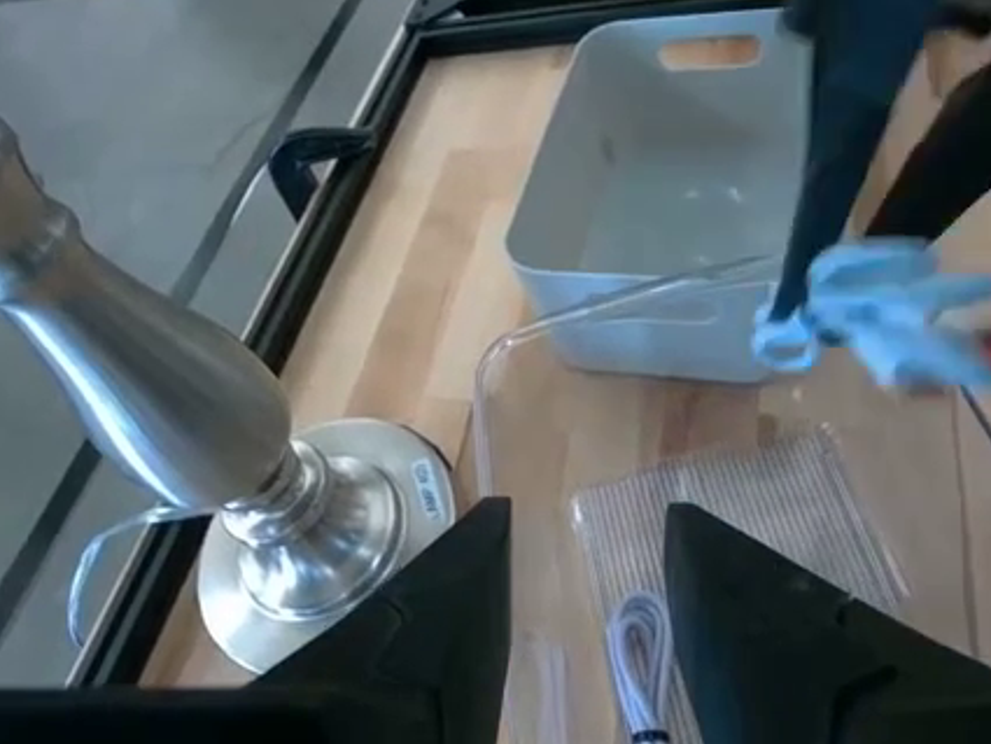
1. Tell me the end-effector-frame translation to the grey open plastic bin seen at column 682, row 171. Measure in millimetres.
89 mm right, 30 mm up and 392 mm forward from the fingertips.
